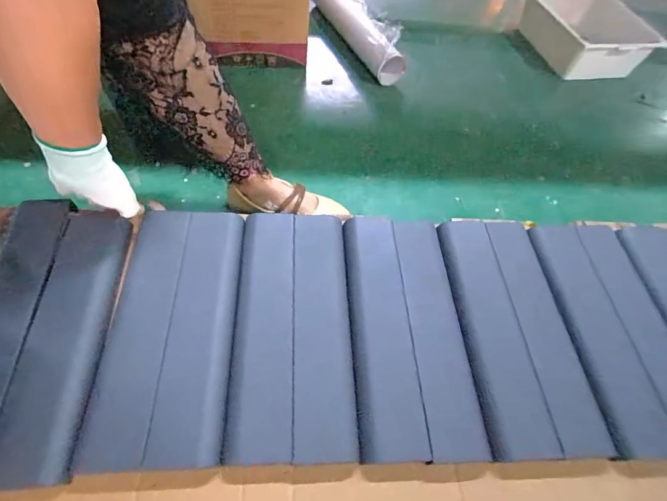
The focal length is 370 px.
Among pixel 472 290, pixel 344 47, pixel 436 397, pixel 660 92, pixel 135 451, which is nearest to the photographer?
pixel 135 451

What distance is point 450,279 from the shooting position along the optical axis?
528 millimetres

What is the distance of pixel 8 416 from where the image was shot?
0.38m

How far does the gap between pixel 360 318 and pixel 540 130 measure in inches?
35.79

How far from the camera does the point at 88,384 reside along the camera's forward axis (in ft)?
1.37

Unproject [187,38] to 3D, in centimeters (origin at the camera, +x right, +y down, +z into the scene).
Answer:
(-17.7, -25.7, 45.2)

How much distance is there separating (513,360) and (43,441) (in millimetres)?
529

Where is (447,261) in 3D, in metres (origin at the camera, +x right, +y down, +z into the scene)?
(0.167, 0.016, 0.545)

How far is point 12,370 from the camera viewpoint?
403 mm

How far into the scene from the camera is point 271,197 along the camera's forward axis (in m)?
0.67

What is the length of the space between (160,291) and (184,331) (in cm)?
6.6

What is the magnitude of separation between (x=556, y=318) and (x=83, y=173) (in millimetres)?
614

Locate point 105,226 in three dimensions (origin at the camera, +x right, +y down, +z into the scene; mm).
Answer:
(-328, -34, 535)

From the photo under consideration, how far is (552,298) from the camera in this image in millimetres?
508

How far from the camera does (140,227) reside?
1.770 ft

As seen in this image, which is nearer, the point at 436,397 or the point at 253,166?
the point at 436,397

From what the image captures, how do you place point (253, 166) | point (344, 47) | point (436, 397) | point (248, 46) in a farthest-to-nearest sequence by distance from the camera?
point (344, 47) → point (248, 46) → point (253, 166) → point (436, 397)

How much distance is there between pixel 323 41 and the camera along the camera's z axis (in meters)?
1.11

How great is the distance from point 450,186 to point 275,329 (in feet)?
1.81

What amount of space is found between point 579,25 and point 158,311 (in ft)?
5.46

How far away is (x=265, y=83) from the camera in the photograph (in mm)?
990

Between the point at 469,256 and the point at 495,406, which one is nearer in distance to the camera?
the point at 495,406
